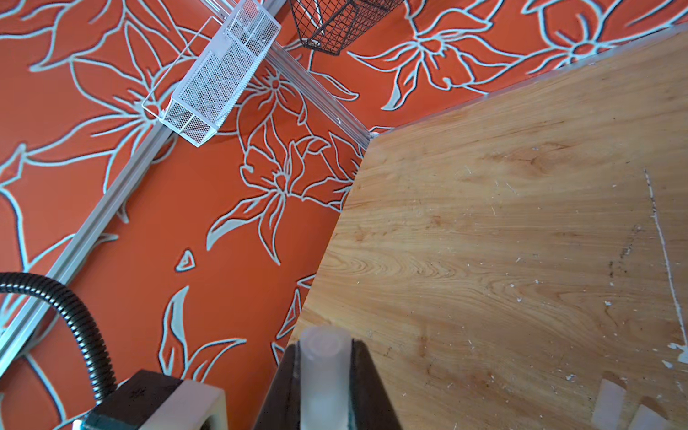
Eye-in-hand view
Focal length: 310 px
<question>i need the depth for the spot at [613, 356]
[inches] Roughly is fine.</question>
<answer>12</answer>
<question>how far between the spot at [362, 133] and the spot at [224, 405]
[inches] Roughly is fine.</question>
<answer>31</answer>
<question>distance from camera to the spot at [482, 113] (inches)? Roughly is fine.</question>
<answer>22</answer>
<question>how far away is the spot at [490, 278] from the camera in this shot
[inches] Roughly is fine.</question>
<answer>17</answer>
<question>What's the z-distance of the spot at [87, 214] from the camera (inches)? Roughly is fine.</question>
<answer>20</answer>
